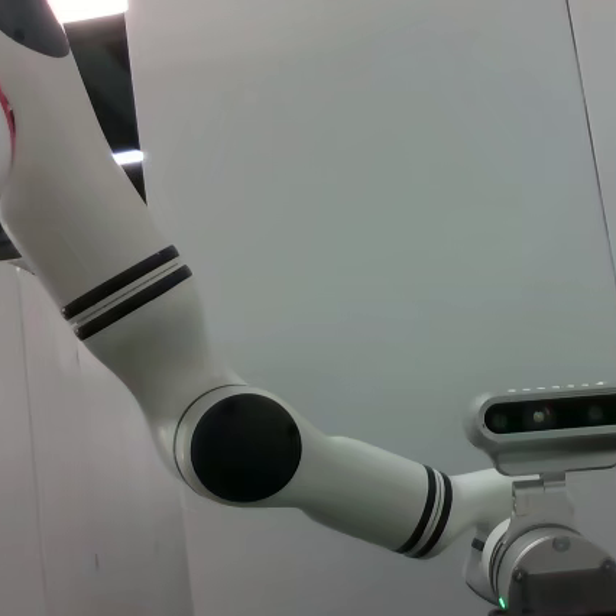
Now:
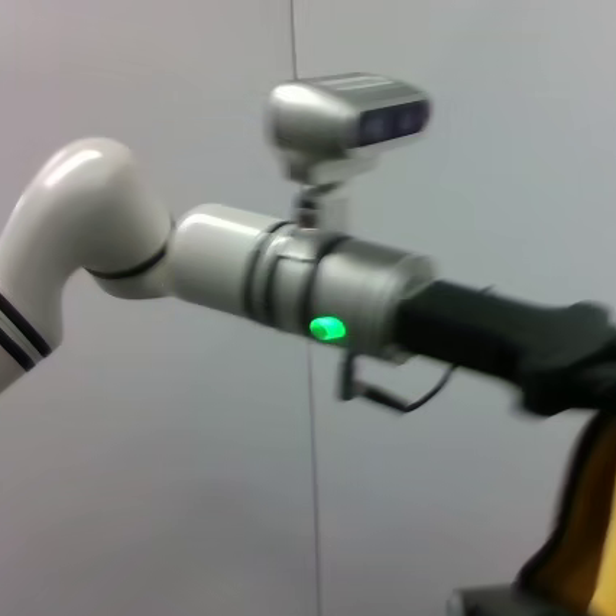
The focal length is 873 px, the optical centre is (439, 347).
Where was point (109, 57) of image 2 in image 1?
[378, 23]
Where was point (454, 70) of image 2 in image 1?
out of view
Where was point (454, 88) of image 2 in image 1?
out of view
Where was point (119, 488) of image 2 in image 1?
[444, 443]
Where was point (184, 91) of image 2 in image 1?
[452, 41]
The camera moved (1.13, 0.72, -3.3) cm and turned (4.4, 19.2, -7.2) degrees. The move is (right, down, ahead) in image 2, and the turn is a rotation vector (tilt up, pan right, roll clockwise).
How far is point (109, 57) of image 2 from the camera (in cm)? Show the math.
Match in image 1: (378, 23)
Lens distortion: small
Corrected for the turn = (378, 23) rotated by (-4.4, -19.2, 7.2) degrees = (113, 52)
Disparity in y = 52 − 57 = -5 px, too small to triangulate
Depth ≈ 76.7 cm
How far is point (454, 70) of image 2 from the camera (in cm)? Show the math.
Match in image 1: out of view, so can't triangulate
Depth ≈ 87.2 cm
